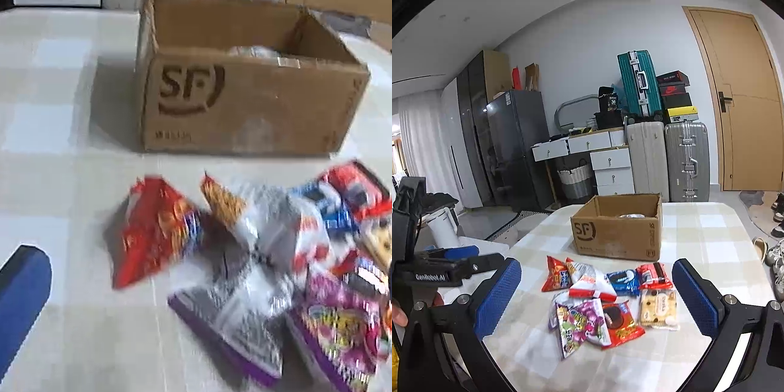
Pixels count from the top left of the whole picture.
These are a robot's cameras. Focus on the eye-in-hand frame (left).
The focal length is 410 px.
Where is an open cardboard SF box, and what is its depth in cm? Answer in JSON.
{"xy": [244, 81], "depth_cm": 38.4}
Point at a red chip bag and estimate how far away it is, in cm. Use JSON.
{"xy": [156, 231], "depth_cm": 31.5}
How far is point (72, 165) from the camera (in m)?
0.374
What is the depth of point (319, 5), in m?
2.298
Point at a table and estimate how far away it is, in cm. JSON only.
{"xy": [19, 128], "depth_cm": 39.9}
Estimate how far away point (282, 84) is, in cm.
39.1
